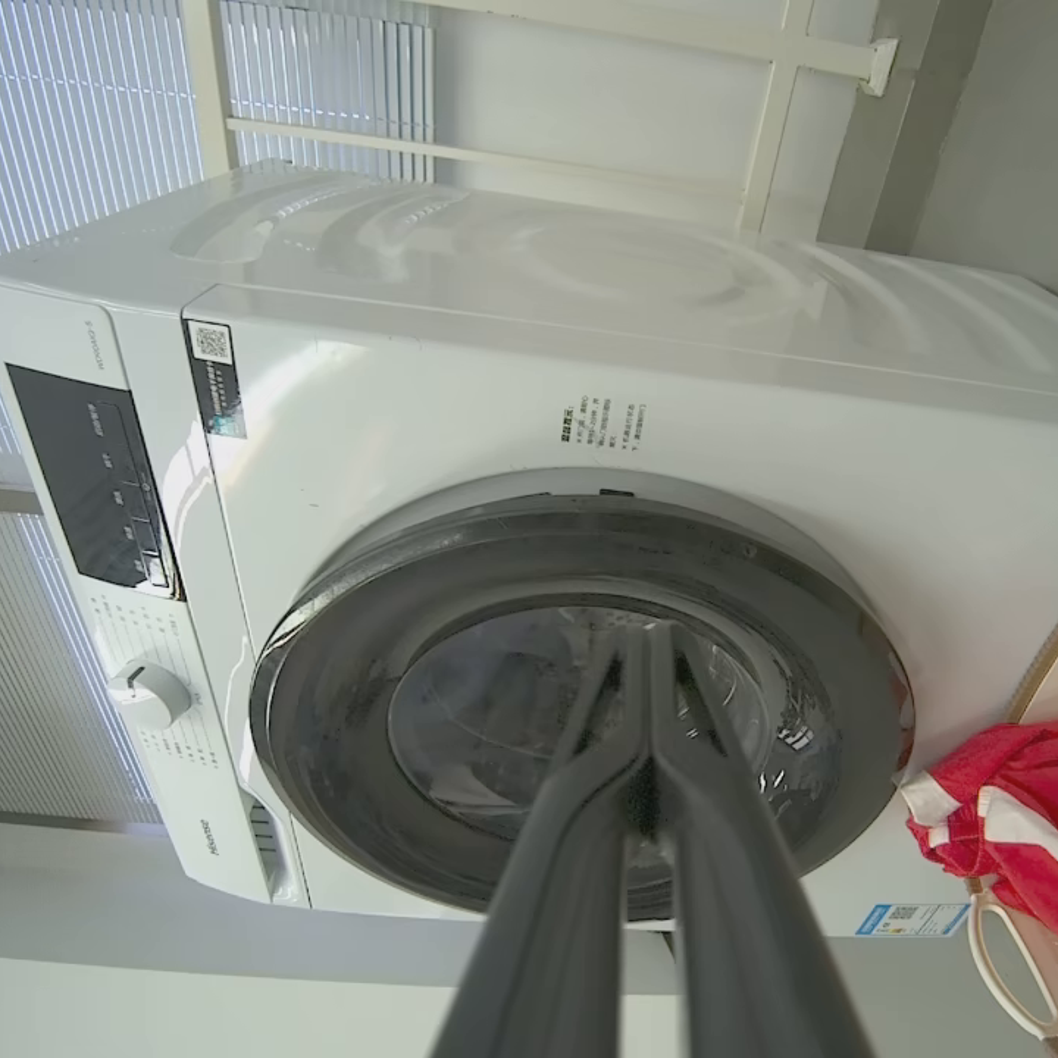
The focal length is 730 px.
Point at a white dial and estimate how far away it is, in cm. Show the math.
Location: (147, 692)
Opposite edges: (124, 666), (171, 723)
Span in the image = sqrt((171 - 124)**2 + (723 - 666)**2) = 74 px
Actual span ~ 5.6 cm
Distance = focal length * actual span / span in the image = 730 * 5.6 / 74 = 55.2 cm
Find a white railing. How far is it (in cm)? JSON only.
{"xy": [781, 41], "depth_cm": 100.5}
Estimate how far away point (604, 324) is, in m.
0.449
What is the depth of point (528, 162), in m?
1.126
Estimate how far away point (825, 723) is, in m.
0.495
